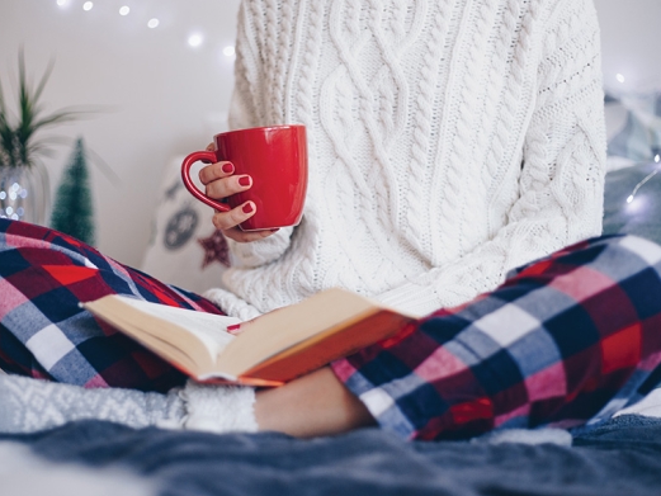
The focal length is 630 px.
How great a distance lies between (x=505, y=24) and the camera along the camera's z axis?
36.5 inches

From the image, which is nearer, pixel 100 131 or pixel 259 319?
pixel 259 319

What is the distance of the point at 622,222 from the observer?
1.05m

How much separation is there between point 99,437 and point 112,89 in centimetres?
174

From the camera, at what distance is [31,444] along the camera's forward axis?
472 mm

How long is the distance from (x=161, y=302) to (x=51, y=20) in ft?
5.47

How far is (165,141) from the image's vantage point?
195 centimetres

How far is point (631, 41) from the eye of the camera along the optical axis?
1367 millimetres

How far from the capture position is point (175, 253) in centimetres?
147

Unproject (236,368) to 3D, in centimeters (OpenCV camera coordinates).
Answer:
(-7, 10, 49)

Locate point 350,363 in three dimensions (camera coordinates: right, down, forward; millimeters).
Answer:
(17, 101, 548)

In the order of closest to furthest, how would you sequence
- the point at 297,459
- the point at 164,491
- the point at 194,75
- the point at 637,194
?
the point at 164,491
the point at 297,459
the point at 637,194
the point at 194,75

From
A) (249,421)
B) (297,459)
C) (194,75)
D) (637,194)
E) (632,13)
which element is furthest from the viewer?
(194,75)

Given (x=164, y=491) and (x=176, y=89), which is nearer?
(x=164, y=491)

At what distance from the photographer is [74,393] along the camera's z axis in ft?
1.89

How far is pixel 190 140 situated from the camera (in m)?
1.91

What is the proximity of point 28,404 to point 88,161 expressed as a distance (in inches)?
65.5

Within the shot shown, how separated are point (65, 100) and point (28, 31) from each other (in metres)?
0.28

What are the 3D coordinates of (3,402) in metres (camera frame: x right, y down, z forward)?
(-0.29, 0.14, 0.54)

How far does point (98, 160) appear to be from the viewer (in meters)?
2.05

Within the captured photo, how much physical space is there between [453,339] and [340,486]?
193 mm

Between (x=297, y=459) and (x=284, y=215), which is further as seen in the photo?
(x=284, y=215)

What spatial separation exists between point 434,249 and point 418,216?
5 cm
